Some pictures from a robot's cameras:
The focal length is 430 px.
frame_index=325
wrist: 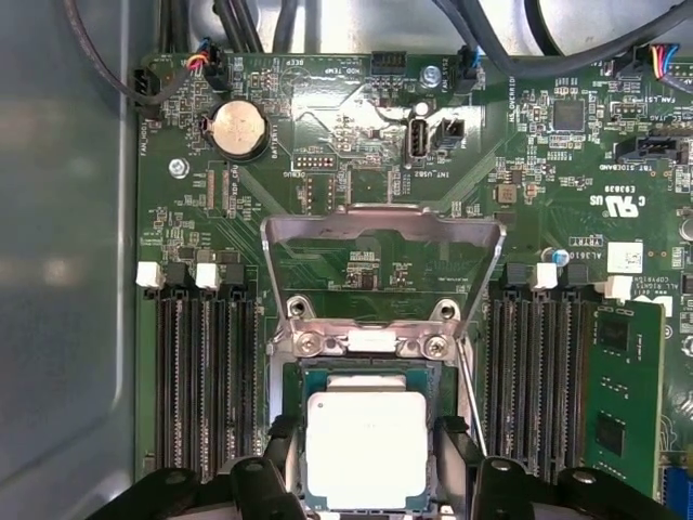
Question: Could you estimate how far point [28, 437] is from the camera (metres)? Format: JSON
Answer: {"value_m": 0.114}

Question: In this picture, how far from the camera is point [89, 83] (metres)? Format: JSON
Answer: {"value_m": 0.137}

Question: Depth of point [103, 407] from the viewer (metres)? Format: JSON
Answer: {"value_m": 0.148}

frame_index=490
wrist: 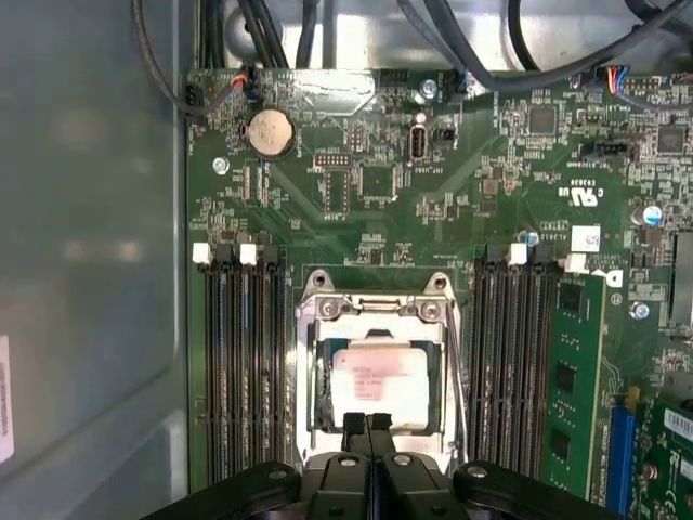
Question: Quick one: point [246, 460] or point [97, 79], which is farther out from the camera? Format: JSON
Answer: {"value": "point [246, 460]"}

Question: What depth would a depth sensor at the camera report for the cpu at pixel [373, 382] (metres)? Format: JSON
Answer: {"value_m": 0.194}

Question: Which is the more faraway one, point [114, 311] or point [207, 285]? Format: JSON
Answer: {"value": "point [207, 285]"}

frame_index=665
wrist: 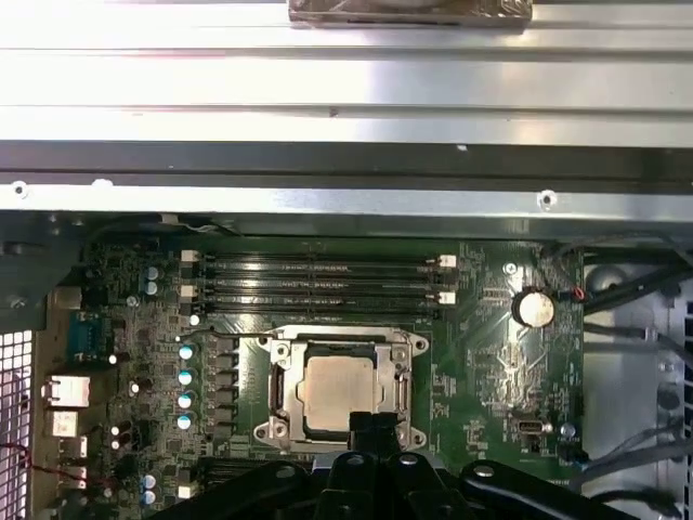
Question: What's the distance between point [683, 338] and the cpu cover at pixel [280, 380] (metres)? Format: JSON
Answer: {"value_m": 0.242}

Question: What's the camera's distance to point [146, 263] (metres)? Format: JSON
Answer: {"value_m": 0.263}

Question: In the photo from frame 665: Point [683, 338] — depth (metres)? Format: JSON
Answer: {"value_m": 0.255}

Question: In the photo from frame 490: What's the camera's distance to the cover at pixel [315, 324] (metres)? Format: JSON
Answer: {"value_m": 0.197}

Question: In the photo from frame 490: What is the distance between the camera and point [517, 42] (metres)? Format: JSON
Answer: {"value_m": 0.195}

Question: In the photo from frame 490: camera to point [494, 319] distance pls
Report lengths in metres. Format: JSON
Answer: {"value_m": 0.198}

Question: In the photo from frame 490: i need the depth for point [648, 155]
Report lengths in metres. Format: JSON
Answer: {"value_m": 0.193}

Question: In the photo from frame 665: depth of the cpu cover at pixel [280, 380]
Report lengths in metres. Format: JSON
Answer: {"value_m": 0.253}

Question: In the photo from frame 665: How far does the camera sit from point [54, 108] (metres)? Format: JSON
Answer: {"value_m": 0.291}

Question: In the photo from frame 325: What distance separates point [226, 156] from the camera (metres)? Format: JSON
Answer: {"value_m": 0.161}

